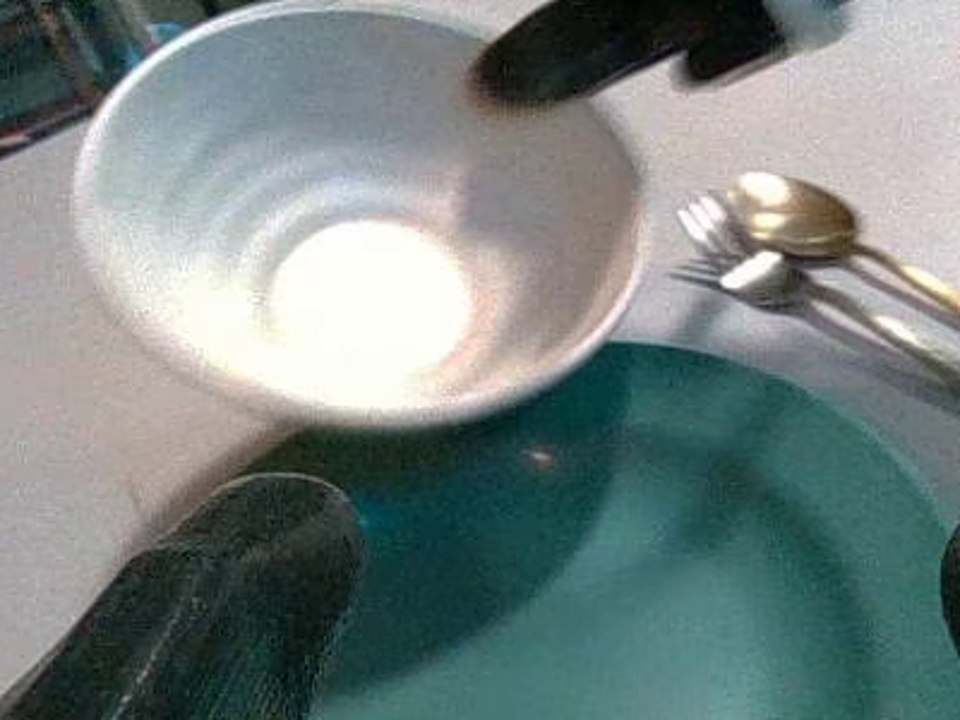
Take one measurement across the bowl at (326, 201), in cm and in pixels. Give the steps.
Real span: about 14.9 cm
Endpoints: (109, 98), (605, 334)
Apparent span = sqrt((605 - 109)^2 + (334 - 98)^2) = 549 px
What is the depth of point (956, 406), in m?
0.29
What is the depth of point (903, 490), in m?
0.24
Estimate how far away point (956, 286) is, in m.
0.33
